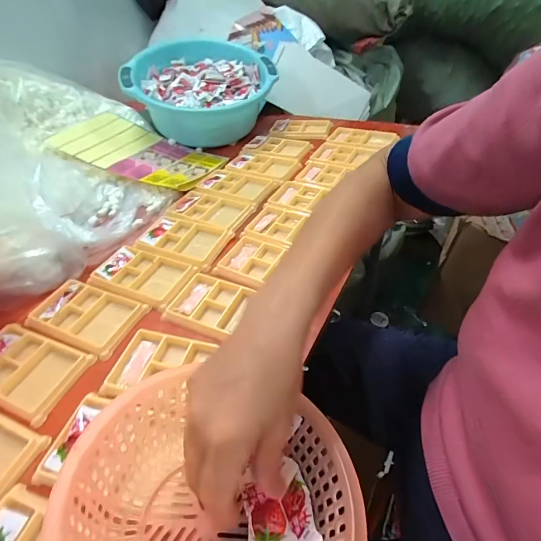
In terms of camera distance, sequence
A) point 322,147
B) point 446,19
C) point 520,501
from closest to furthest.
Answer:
point 520,501 < point 322,147 < point 446,19

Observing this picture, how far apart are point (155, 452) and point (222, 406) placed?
10.6cm

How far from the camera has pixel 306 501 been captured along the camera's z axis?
9.13 inches

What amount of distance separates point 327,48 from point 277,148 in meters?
0.357

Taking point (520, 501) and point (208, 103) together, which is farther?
point (208, 103)

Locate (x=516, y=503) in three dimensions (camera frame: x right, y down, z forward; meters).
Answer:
(0.151, 0.144, 0.204)

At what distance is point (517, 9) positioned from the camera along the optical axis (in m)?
0.864

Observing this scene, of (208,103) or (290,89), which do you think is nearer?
(208,103)

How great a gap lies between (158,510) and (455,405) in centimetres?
25.1

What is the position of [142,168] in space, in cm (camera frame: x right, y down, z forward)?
(-23.6, -18.9, 61.0)

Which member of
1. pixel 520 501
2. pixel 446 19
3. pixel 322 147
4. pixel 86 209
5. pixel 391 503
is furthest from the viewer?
pixel 446 19

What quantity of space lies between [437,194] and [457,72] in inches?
41.77

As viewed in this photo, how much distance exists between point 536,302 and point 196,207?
1.521ft

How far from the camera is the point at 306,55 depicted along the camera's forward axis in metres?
0.784

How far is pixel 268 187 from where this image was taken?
57.0 centimetres

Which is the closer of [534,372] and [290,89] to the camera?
[534,372]

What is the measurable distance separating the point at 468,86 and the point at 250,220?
1045 millimetres

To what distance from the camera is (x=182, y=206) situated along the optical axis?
54.5cm

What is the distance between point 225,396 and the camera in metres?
0.193

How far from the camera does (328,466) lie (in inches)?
9.06

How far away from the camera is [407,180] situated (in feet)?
0.984

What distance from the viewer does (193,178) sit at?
59.8cm

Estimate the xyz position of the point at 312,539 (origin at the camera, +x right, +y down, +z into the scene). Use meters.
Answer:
(0.027, 0.171, 0.211)
